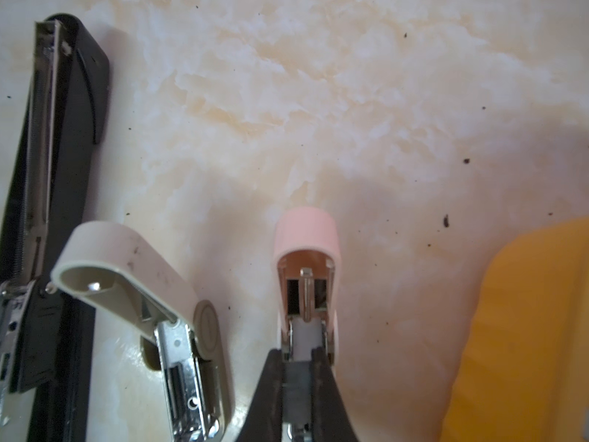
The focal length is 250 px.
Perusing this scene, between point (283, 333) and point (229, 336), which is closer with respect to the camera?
point (283, 333)

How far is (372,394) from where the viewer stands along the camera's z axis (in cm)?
12.5

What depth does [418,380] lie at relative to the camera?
125mm

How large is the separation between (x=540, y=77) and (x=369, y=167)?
11.8cm

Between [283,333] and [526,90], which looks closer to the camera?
[283,333]

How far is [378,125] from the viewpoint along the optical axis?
150mm

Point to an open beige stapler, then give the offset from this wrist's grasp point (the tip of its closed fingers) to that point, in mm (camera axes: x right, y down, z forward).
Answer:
(126, 260), offset (-51, -39, -17)

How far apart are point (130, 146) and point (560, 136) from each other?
10.11 inches

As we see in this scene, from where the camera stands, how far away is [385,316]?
13.1 cm

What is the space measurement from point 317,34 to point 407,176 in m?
0.105

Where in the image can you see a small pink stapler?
(306,245)

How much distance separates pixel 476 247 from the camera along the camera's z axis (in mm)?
136

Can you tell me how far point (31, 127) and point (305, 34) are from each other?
0.163 metres

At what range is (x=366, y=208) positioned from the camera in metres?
0.142

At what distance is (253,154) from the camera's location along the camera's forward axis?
150 mm

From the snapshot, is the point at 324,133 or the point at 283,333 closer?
the point at 283,333

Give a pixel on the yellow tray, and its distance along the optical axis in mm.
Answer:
[554,325], 79 mm

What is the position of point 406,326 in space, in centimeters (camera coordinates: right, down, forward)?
(5.9, 5.2, 13.0)

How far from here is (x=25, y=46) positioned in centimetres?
16.9

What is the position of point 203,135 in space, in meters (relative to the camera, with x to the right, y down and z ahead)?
(-0.057, -0.049, 0.153)
